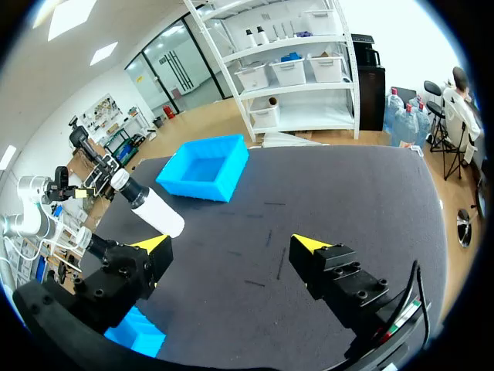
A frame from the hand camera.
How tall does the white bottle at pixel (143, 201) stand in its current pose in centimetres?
I'd say 19.3 centimetres.
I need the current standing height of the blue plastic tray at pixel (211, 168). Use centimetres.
Its top is 7.3 centimetres up.
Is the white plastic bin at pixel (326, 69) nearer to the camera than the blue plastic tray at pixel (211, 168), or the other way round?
The blue plastic tray sits closer.
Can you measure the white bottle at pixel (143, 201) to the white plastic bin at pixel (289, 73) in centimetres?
Around 132.2 centimetres, point to point.
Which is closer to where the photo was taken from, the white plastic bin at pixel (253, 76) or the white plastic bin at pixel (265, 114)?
I'd say the white plastic bin at pixel (253, 76).
